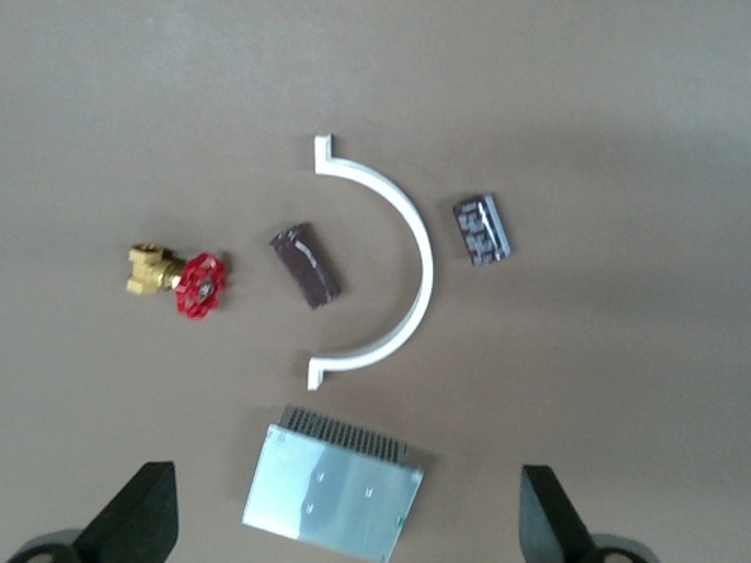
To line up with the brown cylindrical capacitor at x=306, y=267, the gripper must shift left.
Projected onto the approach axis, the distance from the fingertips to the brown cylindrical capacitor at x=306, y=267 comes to 27.9 cm.
